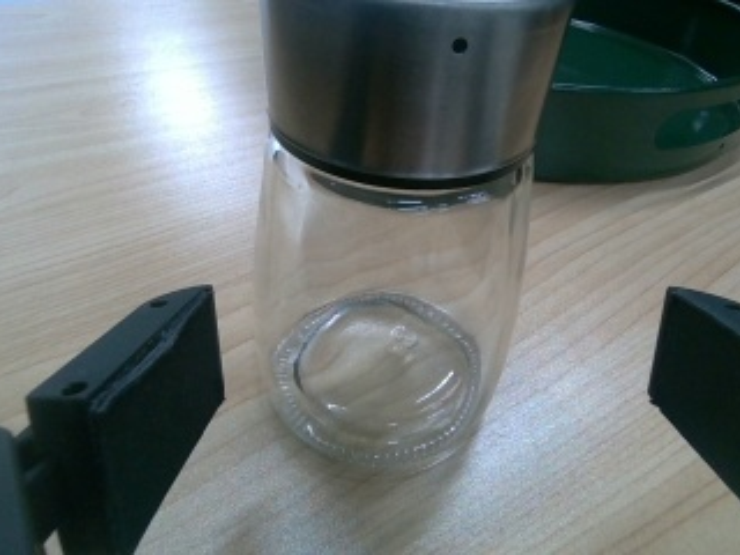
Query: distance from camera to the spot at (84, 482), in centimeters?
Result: 6.3
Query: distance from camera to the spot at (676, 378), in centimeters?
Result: 8.7
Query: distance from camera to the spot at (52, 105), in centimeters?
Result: 26.2
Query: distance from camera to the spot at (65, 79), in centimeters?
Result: 28.5
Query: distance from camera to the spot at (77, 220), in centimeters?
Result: 19.4
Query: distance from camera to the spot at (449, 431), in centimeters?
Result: 13.3
